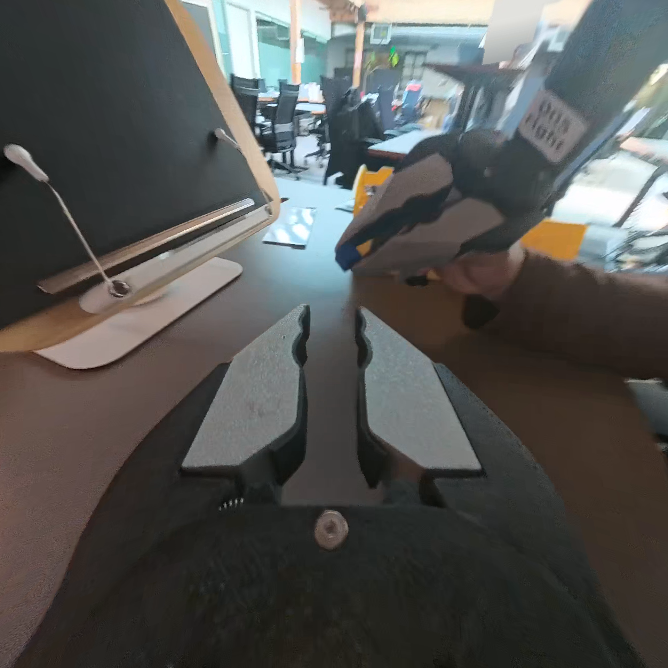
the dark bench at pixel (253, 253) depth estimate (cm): 44.1
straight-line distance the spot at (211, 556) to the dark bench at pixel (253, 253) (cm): 44.0
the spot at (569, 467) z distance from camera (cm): 21.0
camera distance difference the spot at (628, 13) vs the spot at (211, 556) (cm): 7.6
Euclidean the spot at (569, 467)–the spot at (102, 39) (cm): 48.5
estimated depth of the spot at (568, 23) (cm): 408.1
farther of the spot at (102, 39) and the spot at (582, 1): spot at (582, 1)
